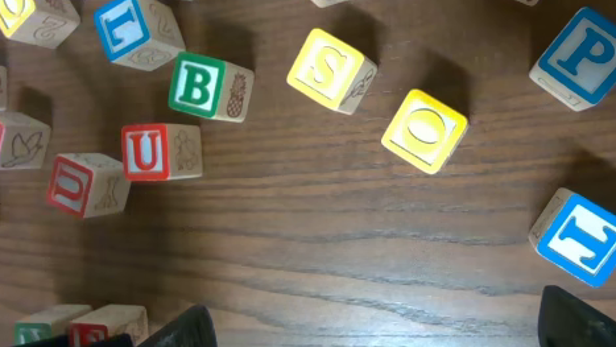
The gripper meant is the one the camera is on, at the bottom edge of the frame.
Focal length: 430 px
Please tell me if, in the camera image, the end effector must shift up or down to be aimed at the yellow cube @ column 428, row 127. up
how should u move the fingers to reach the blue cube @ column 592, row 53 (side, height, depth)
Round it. right 0.09m / up 0.04m / forward 0.11m
